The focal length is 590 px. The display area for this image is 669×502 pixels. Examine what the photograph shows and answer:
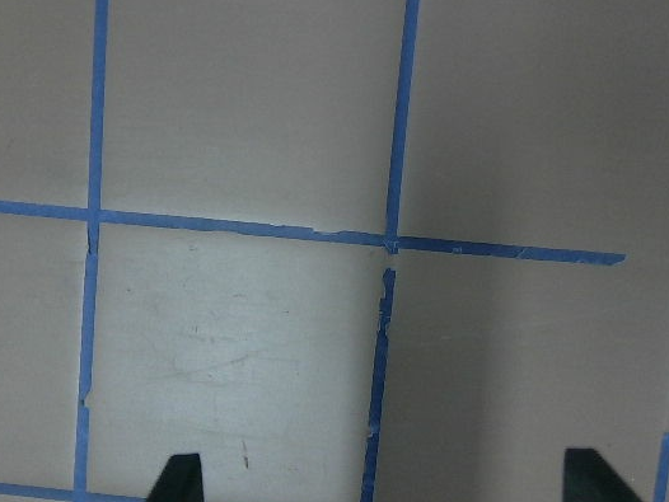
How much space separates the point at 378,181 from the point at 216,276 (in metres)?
0.15

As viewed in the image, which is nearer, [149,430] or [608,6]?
[608,6]

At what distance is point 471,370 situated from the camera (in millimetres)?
482

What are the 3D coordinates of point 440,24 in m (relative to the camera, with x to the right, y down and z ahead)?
(0.082, -0.176, 0.458)

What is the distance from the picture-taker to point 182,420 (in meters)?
0.49

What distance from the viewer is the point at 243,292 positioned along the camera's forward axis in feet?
1.57

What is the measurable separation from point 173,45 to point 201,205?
5.00 inches

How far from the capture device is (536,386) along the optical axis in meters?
0.48

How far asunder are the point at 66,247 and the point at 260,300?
163mm

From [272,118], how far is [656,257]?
1.066 ft

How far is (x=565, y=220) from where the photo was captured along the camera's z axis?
469mm

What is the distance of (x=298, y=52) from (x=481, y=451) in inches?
14.00

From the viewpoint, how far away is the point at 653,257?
47.1cm

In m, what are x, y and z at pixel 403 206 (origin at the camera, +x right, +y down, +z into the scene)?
(0.055, -0.036, 0.471)

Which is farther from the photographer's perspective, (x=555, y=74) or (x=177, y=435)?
(x=177, y=435)

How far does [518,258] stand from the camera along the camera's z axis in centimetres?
47.3

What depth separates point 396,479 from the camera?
49.1 cm

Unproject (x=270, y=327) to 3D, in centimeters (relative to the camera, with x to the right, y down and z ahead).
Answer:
(-5.3, 6.2, 48.2)

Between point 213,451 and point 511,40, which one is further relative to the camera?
point 213,451

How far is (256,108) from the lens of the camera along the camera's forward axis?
46.6 centimetres

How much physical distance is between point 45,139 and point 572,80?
1.376 ft
